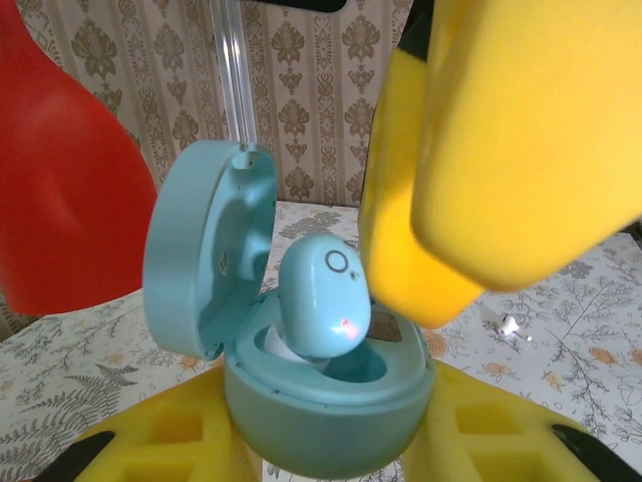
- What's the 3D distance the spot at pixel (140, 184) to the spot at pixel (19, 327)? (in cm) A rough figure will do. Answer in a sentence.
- I get 41 centimetres.
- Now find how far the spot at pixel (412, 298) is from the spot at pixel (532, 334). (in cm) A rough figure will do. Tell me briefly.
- About 40 centimetres, straight-line.
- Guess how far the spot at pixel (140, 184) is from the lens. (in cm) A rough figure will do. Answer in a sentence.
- I'd say 20 centimetres.
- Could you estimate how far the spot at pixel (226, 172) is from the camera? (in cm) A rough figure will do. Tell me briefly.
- Roughly 8 centimetres from the viewpoint.
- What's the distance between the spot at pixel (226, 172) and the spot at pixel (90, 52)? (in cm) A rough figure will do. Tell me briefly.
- Looks like 57 centimetres.
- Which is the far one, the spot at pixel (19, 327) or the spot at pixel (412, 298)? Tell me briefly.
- The spot at pixel (19, 327), I'd say.
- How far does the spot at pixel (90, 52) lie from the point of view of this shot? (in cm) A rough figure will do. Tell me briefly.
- Somewhere near 51 centimetres.
